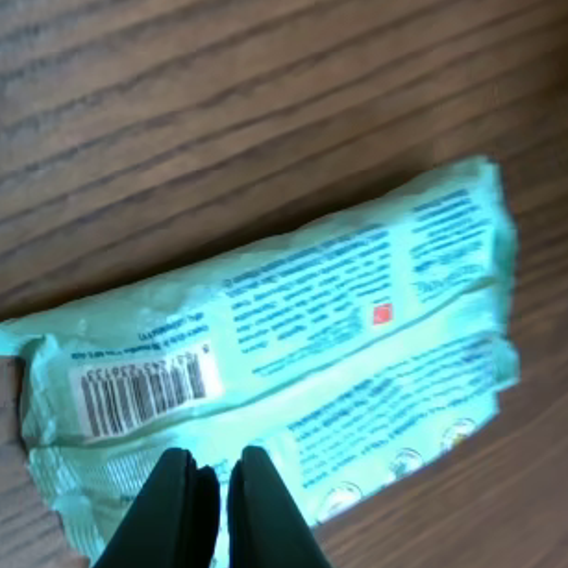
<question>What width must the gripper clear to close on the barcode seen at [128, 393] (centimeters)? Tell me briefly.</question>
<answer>The barcode seen at [128, 393] is roughly 1.2 cm across.</answer>
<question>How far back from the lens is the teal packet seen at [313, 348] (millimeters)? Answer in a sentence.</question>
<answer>The camera sees the teal packet seen at [313, 348] at a depth of 129 mm.</answer>
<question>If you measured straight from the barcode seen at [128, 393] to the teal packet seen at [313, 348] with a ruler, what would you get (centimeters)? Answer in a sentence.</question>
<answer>The distance of the barcode seen at [128, 393] from the teal packet seen at [313, 348] is about 4.1 cm.</answer>
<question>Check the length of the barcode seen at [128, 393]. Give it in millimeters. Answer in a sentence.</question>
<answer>The actual length of the barcode seen at [128, 393] is close to 28 mm.</answer>
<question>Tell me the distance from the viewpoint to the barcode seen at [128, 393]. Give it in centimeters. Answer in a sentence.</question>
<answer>The range from the camera to the barcode seen at [128, 393] is 11.7 cm.</answer>
